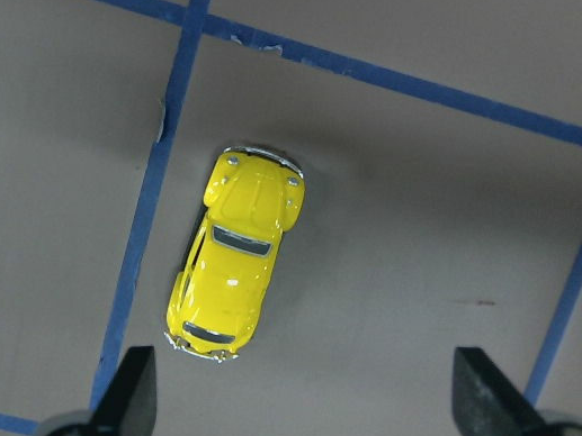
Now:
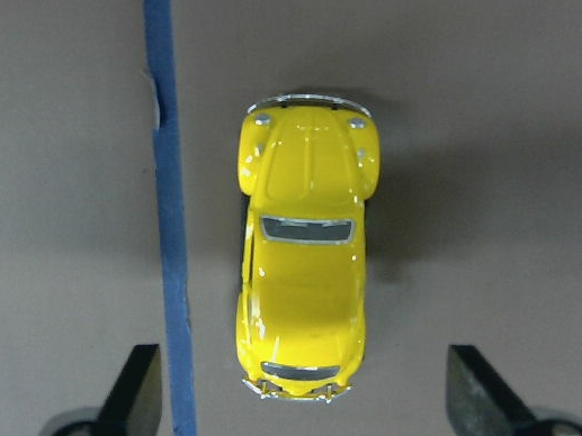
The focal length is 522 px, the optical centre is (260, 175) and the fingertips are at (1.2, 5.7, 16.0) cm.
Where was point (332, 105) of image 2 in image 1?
[280, 163]
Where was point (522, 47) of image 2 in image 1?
[415, 161]
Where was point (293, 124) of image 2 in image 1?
[252, 169]
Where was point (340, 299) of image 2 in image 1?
[249, 293]
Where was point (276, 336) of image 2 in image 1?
[198, 307]
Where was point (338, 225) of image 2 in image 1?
[261, 244]
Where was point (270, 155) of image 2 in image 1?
[231, 186]
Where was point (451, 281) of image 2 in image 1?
[324, 301]
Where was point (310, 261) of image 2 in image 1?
[236, 263]
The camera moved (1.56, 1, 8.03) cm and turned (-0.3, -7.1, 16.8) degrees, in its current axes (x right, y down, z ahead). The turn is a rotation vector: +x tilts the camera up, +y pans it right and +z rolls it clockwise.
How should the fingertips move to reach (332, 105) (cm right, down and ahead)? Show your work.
Match in image 1: (280, 163)
Lens distortion: small
With the camera's turn undone = (280, 163) rotated by (0.3, 7.1, -16.8) degrees = (340, 145)
Disparity in y = 145 − 105 = 40 px
Pixels from centre = 145 − 175 = -30 px
Depth = (focal length × move down − pixels from centre × move ahead) ÷ disparity = (522 × 1 − (-30) × 8.03) ÷ 40 = (522 − (-240.9)) ÷ 40 = 762.9 ÷ 40 = 19.1 cm
Right of the camera = (x − centre x) × depth ÷ focal length = (332 − 260) × 19.1 ÷ 522 = 2.6 cm
Down from the camera = (y − centre y) × depth ÷ focal length = (105 − 175) × 19.1 ÷ 522 = -2.6 cm
Offset = (right, down, depth) − fingertips = (2.6, -2.6, 19.1) − (1.2, 5.7, 16.0) = (1.4, -8.3, 3.1) cm
Between the fingers? no
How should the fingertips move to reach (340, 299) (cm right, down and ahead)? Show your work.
Match in image 1: (249, 293)
Lens distortion: small
With the camera's turn undone = (249, 293) rotated by (0.3, 7.1, -16.8) degrees = (348, 280)
Disparity in y = 280 − 299 = -19 px
Pixels from centre = 280 − 175 = 105 px
Depth = (focal length × move down − pixels from centre × move ahead) ÷ disparity = (522 × 1 − 105 × 8.03) ÷ (-19) = (522 − 843.15) ÷ (-19) = -321.15 ÷ (-19) = 16.9 cm
Right of the camera = (x − centre x) × depth ÷ focal length = (340 − 260) × 16.9 ÷ 522 = 2.6 cm
Down from the camera = (y − centre y) × depth ÷ focal length = (299 − 175) × 16.9 ÷ 522 = 4.0 cm
Offset = (right, down, depth) − fingertips = (2.6, 4.0, 16.9) − (1.2, 5.7, 16.0) = (1.4, -1.7, 0.9) cm
Between the fingers? maybe
